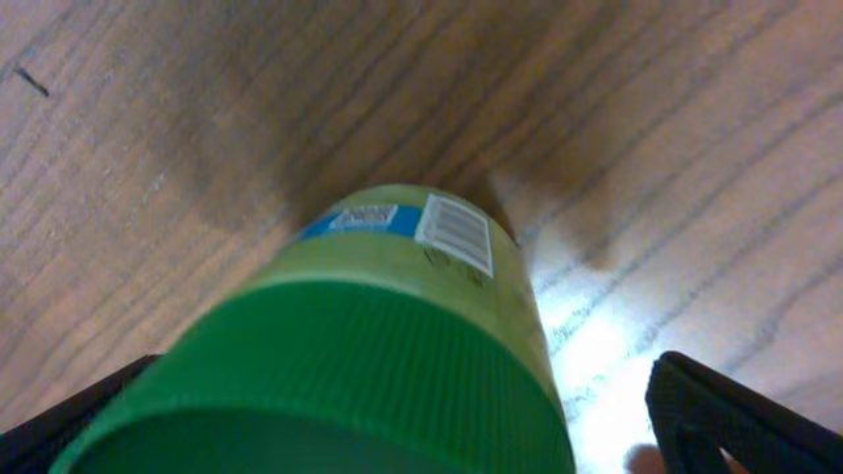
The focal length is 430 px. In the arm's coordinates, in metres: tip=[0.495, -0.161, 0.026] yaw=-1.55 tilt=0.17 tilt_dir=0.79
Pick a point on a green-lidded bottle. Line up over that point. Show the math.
Green-lidded bottle: at (364, 366)
Spot straight below the gripper: (432, 316)
Gap right in the picture ≈ 0.000 m
Gap up in the picture ≈ 0.035 m (as if seen from straight overhead; perspective puts the point's pixel below the landing spot)
Picture right, in the arm's axes = (cos(yaw), sin(yaw)) = (cos(-1.55), sin(-1.55)) = (0.021, -1.000)
Picture up, in the arm's axes = (-sin(yaw), cos(yaw)) = (1.000, 0.021)
Move = gap right · picture right + gap up · picture up = 0.000 · (0.021, -1.000) + 0.035 · (1.000, 0.021) = (0.035, 0.001) m
Goal = tip + move = (0.495, -0.161) + (0.035, 0.001) = (0.530, -0.160) m
Distance to move = √(0.035² + 0.001²) = 0.035 m
Already lined up (within 0.02 m)? 0.035 ≥ 0.02, so no
